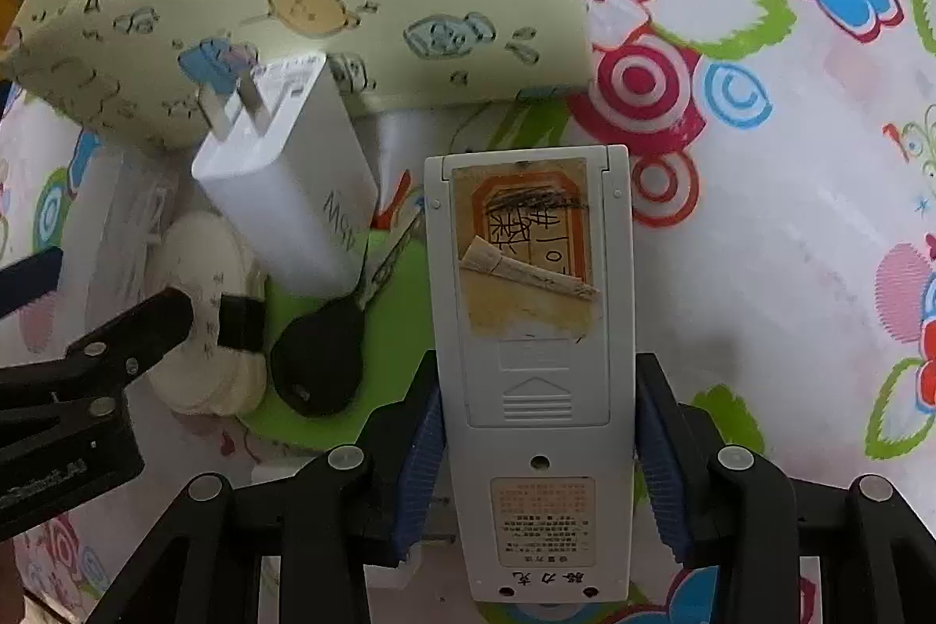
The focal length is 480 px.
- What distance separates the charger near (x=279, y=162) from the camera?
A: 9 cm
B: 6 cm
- A: 9 cm
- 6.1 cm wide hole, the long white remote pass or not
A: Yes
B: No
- A: Yes
